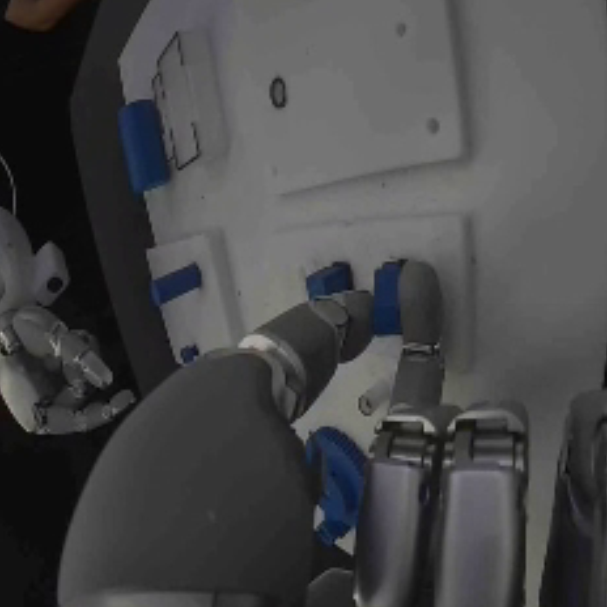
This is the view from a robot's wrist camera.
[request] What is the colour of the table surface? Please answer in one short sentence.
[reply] The table surface is white or light grey.
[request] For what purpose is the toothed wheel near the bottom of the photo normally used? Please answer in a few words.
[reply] Transmitting rotational motion.
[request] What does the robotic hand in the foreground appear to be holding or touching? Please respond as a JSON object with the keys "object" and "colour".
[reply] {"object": "block", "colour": "blue"}
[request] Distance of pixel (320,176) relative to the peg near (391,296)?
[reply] roughly 58 millimetres
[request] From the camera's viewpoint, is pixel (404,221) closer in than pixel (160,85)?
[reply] yes
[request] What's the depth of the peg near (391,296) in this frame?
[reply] About 119 millimetres from the camera.
